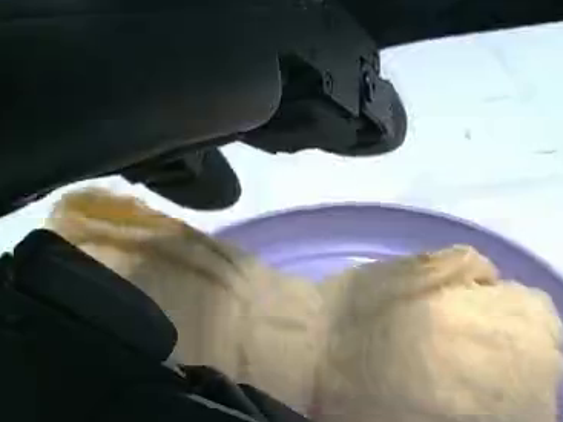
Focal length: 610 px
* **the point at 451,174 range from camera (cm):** 33.8
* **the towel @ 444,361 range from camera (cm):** 17.3
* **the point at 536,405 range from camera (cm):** 16.9
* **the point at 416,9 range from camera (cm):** 74.4
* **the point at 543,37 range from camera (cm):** 46.9
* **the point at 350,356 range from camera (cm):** 18.1
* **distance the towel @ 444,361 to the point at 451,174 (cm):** 18.3
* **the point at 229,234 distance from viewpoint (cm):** 27.4
